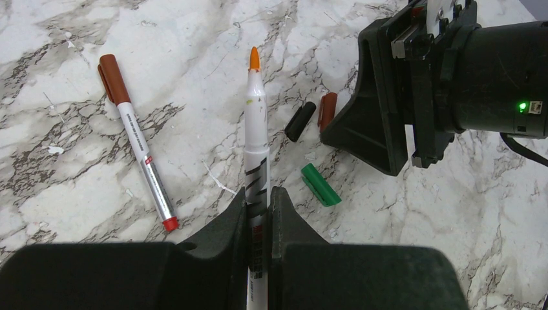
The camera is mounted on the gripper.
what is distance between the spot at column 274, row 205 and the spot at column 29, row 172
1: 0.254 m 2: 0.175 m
2

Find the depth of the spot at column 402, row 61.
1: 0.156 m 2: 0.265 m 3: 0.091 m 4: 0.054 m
1

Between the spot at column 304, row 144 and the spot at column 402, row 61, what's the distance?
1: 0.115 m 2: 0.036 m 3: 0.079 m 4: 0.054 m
1

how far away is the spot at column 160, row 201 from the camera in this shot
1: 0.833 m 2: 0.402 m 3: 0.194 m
3

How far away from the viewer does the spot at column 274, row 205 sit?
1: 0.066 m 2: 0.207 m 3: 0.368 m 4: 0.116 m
4

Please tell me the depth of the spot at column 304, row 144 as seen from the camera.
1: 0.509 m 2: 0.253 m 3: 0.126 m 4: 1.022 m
2

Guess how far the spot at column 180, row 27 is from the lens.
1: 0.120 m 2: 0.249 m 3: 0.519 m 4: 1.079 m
2

